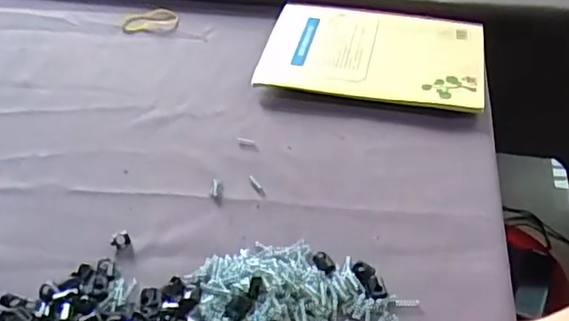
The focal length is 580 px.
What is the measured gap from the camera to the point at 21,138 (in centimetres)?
52.8

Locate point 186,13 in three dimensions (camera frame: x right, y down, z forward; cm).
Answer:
(-10.2, -15.9, 65.0)

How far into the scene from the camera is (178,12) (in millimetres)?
651

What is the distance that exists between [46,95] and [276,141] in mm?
217

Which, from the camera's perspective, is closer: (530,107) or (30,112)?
(30,112)

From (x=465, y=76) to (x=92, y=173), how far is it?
330 millimetres

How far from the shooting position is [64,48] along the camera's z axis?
616 millimetres

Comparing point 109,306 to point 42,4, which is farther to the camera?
point 42,4

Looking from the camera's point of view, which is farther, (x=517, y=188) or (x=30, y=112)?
(x=517, y=188)

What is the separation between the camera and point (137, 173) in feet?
1.599

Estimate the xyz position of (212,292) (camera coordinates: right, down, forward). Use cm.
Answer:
(-4.3, 8.3, 38.8)

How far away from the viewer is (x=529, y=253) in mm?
959

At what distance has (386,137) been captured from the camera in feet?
1.625

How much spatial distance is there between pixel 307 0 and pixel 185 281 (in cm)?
35.4

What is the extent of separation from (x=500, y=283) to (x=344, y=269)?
0.108 metres

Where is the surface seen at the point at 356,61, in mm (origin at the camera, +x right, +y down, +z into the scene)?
(68, -92, 535)

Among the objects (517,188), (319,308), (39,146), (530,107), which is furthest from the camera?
(517,188)

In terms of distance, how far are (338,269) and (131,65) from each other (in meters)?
0.315

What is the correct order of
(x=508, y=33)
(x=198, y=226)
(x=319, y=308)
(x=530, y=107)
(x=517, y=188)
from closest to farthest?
(x=319, y=308) < (x=198, y=226) < (x=508, y=33) < (x=530, y=107) < (x=517, y=188)

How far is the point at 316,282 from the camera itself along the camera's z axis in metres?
0.391

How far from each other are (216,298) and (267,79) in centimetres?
22.2

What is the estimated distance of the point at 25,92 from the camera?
0.570 m

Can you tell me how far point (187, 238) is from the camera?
438mm
